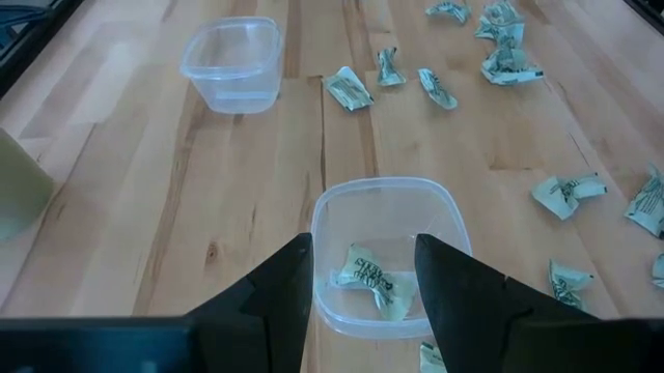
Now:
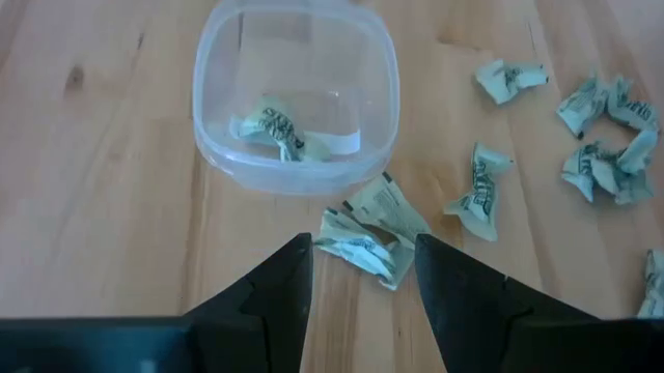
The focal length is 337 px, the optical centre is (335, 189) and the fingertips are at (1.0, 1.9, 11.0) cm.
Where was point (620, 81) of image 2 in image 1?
out of view
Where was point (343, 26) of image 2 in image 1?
[409, 190]
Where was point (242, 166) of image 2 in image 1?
[349, 325]
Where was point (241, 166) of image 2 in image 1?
[348, 325]
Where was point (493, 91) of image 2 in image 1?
[554, 208]
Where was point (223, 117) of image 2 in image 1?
[324, 271]
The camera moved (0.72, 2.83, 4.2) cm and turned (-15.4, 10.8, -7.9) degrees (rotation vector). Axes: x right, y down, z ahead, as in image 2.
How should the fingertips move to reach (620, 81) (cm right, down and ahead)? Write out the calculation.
Same point in image 1: out of view, so can't triangulate
Estimated depth ≈ 23.4 cm
Right of the camera ≈ 20.1 cm
Down from the camera ≈ -7.6 cm
Offset = (right, down, depth) - fingertips = (20.1, -7.6, 23.4) - (1.0, 1.9, 11.0) = (19.1, -9.5, 12.4) cm
Between the fingers? no
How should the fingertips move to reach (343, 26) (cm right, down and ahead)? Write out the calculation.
Same point in image 1: (409, 190)
Lens distortion: small
Corrected for the turn = (409, 190) rotated by (15.4, -10.8, 7.9) degrees = (351, 104)
Disparity in y = 104 - 26 = 78 px
Pixels from centre = 104 - 189 = -85 px
Depth = (focal length × move down - pixels from centre × move ahead) / disparity = (337 × 2.83 - (-85) × 4.2) / 78 = (953.71 - (-357)) / 78 = 1310.71 / 78 = 16.8 cm
Right of the camera = (x - centre x) × depth / focal length = (343 - 335) × 16.8 / 337 = 0.4 cm
Down from the camera = (y - centre y) × depth / focal length = (26 - 189) × 16.8 / 337 = -8.1 cm
Offset = (right, down, depth) - fingertips = (0.4, -8.1, 16.8) - (1.0, 1.9, 11.0) = (-0.6, -10.0, 5.8) cm
Between the fingers? no
